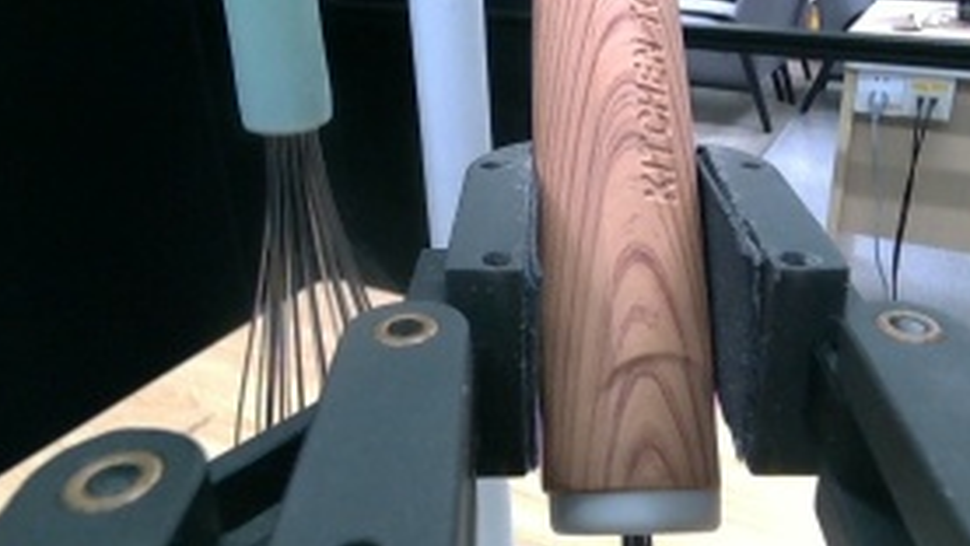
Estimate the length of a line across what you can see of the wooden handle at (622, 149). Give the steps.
Real size ≈ 2.0 cm
Edges: (533, 153), (691, 147)
Size in the image = √((691 − 533)² + (153 − 147)²) = 158 px
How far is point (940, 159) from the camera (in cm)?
145.4
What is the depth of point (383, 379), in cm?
6.5
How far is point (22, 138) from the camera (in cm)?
106.5
